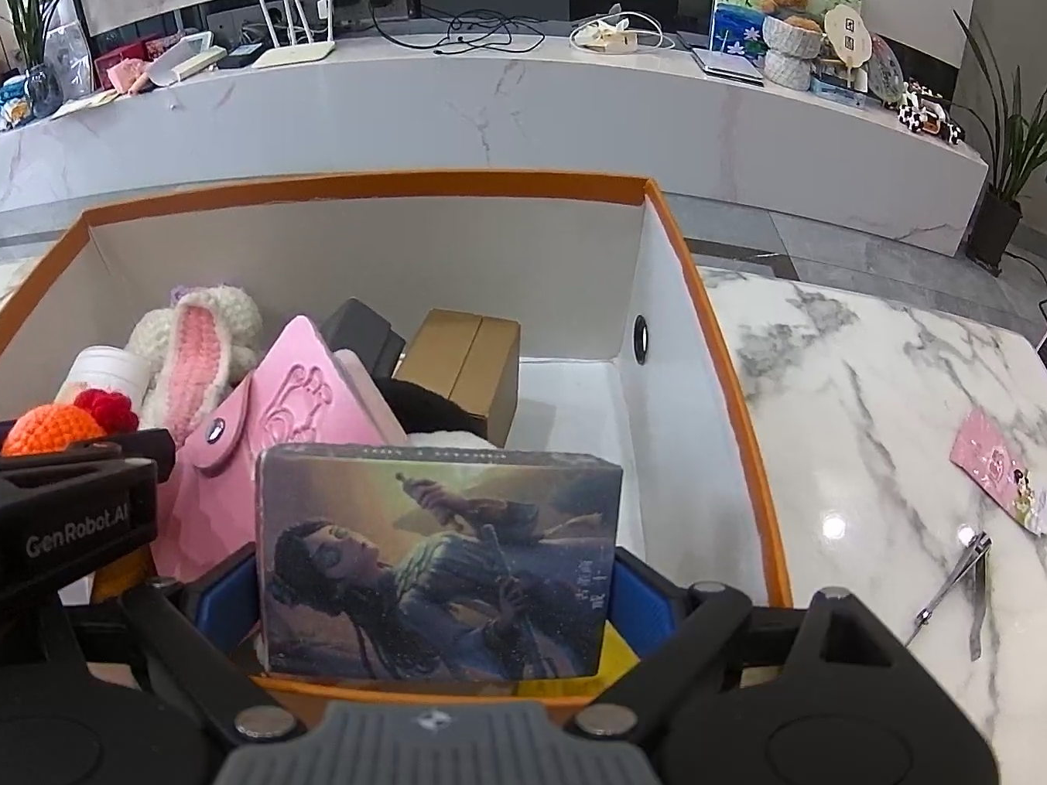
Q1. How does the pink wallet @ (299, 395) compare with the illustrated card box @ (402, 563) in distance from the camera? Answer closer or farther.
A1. farther

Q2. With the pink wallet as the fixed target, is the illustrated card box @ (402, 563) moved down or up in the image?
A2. up

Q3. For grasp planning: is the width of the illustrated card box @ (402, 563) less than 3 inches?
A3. yes

